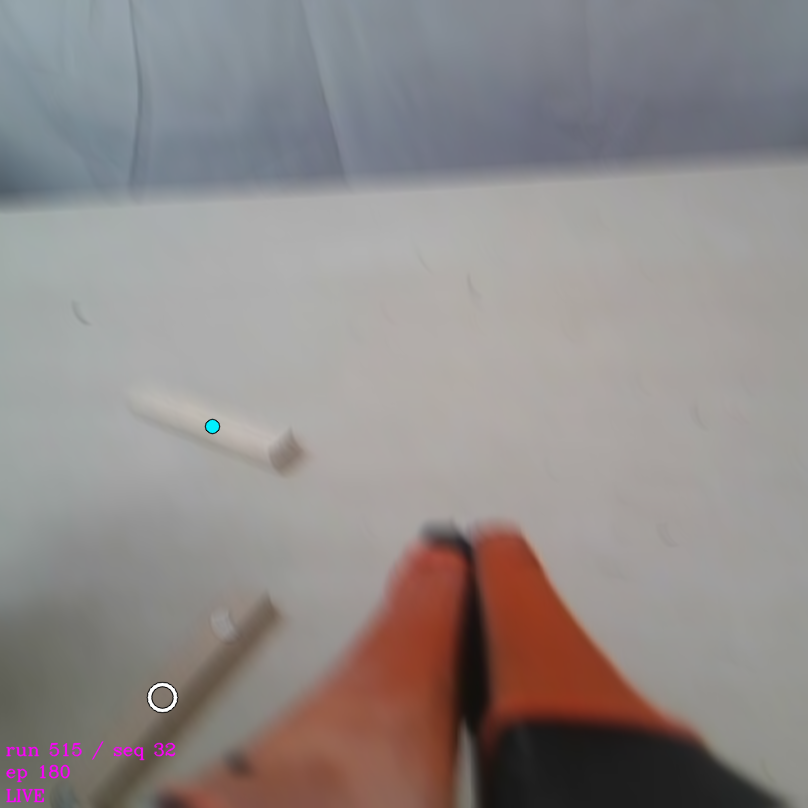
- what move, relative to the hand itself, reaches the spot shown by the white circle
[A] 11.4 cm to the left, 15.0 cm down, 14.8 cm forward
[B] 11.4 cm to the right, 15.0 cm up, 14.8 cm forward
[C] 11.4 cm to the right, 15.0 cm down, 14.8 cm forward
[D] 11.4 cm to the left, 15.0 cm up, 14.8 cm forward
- A
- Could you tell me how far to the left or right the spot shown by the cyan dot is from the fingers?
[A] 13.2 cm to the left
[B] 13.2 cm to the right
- A
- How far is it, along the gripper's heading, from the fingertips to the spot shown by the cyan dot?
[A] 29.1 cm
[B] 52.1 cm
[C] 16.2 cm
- A
